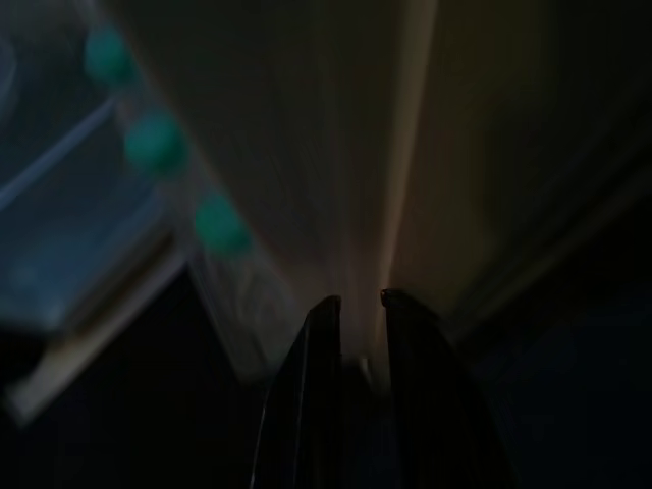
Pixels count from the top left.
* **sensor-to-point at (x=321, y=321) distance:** 3.6 inches.
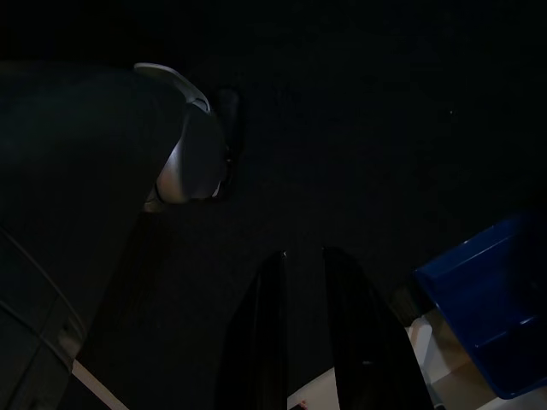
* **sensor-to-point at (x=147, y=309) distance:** 27.3 inches.
